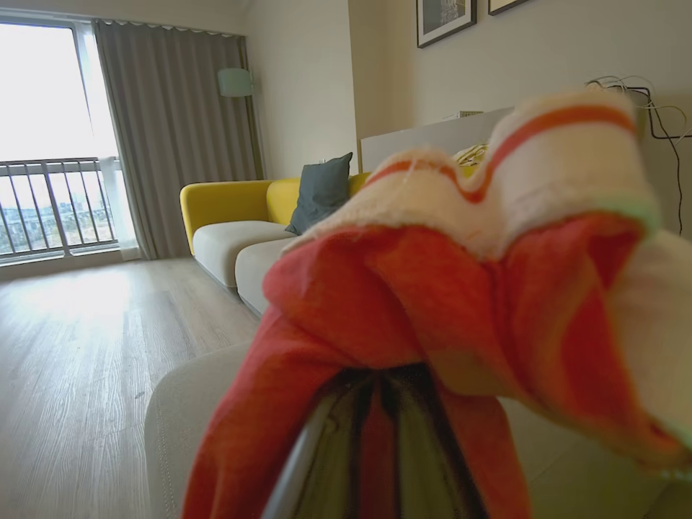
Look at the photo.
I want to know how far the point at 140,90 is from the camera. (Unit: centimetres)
about 293.4 cm
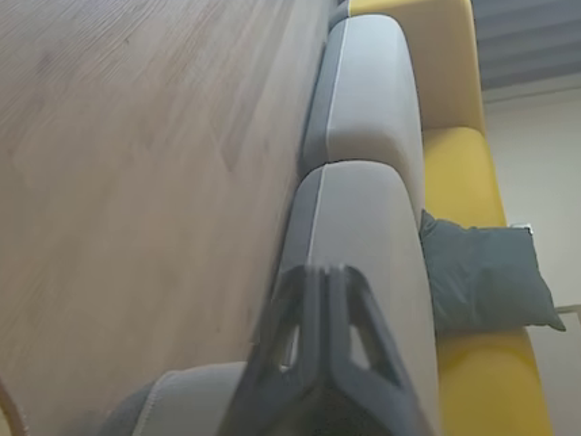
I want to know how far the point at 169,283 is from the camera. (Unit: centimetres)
about 110.9 cm
